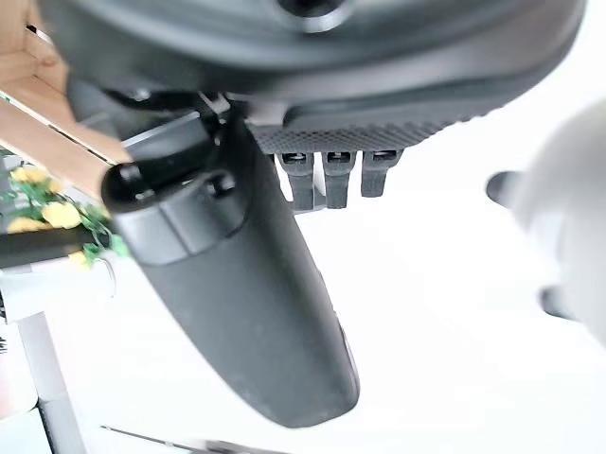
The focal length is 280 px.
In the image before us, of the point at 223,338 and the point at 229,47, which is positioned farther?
the point at 223,338

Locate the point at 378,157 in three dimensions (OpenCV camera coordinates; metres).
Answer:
(0.033, -0.034, 0.123)

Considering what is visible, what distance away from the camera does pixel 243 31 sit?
0.044 m

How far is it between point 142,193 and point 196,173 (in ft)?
0.041

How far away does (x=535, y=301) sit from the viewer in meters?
0.508

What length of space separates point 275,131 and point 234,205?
0.027m

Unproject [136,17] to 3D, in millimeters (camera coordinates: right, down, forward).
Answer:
(-26, -35, 45)

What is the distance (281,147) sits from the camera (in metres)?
0.090

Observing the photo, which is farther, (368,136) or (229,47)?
(368,136)

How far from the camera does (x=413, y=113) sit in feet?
0.189

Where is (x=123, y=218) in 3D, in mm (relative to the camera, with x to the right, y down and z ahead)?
(-35, -3, 57)

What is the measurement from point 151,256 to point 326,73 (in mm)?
50

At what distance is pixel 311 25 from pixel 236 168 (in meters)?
0.028

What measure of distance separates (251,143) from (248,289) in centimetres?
3.4

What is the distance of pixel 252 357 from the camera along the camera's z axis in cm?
8.0

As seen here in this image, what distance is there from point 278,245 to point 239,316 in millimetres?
21

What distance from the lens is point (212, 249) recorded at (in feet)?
0.200

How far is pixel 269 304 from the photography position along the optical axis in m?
0.073

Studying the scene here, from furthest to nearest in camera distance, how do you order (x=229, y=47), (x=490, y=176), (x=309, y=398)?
(x=490, y=176) > (x=309, y=398) > (x=229, y=47)

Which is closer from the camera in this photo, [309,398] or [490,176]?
[309,398]

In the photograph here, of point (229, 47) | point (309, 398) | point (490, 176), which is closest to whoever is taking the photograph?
point (229, 47)

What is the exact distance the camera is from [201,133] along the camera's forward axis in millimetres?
55

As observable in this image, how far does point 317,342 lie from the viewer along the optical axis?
0.085 meters
